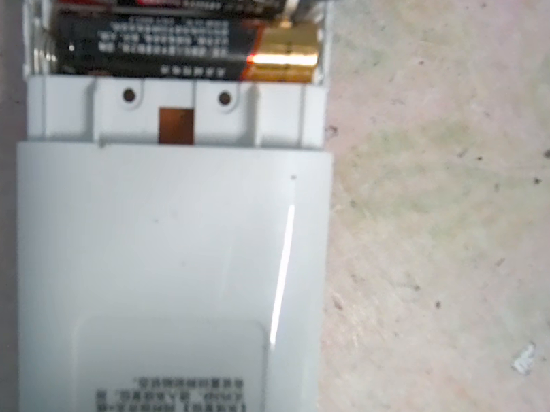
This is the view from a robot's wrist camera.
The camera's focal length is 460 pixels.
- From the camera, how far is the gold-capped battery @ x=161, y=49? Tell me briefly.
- Its depth is about 0.074 metres.
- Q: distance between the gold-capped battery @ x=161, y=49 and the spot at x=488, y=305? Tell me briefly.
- 0.093 metres or so.
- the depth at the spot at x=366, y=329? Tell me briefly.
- 0.111 metres from the camera.
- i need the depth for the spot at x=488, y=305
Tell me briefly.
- It's about 0.121 metres away.
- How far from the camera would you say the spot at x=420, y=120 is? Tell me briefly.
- Maybe 0.113 metres.
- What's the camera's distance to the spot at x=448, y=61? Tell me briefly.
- The depth is 0.114 metres.
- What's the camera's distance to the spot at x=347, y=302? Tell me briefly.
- The spot at x=347, y=302 sits about 0.109 metres away.
